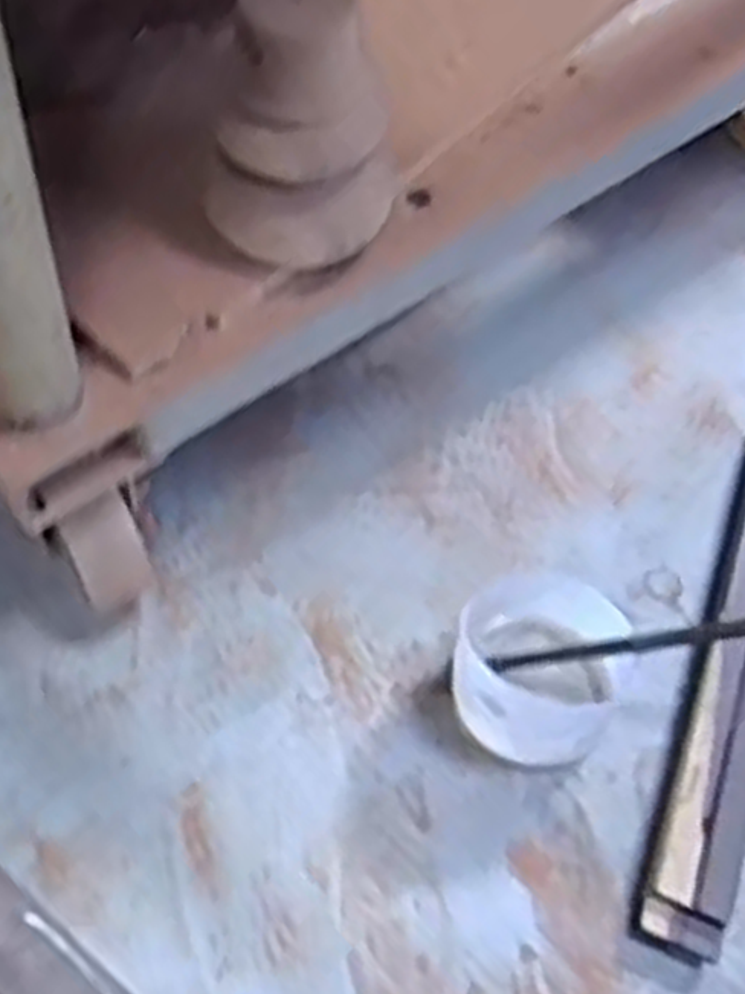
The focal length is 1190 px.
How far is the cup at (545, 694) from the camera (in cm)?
69.6
